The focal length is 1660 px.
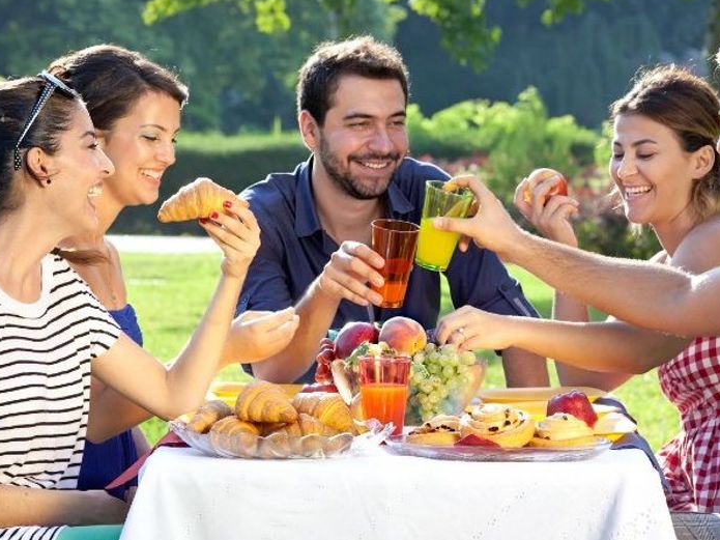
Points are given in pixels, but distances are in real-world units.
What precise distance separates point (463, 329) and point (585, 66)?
59.5 metres

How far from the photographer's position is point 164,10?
19.6m

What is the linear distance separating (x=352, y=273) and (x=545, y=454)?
118 cm

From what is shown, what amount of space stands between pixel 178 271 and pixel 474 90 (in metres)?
44.2

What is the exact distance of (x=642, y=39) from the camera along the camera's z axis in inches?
2464

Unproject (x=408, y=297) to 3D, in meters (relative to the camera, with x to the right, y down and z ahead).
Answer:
(0.16, 0.09, 5.39)

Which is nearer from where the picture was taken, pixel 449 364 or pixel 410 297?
pixel 449 364

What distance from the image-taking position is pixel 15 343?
348 centimetres

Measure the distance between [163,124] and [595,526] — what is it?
208 centimetres

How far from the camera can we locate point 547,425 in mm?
3177

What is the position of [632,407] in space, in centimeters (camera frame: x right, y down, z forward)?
(167, 85, 1012)

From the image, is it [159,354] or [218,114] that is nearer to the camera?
[159,354]

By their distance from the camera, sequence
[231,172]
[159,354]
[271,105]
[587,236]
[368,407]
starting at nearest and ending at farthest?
[368,407]
[159,354]
[587,236]
[231,172]
[271,105]

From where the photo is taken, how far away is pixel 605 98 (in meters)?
62.2

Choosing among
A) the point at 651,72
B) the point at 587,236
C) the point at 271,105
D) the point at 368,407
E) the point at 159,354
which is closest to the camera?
the point at 368,407

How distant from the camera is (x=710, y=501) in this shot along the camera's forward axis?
14.2 feet

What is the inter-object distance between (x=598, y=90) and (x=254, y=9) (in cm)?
1799

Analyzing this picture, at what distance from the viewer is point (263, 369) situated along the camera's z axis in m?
4.80

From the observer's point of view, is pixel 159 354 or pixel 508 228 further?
pixel 159 354

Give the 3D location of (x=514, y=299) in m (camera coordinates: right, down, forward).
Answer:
(0.51, 0.10, 5.43)

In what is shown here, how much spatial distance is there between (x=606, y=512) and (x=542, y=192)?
5.94ft

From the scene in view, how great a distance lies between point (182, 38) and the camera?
48242 millimetres

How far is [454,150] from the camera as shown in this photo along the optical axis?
3120 centimetres
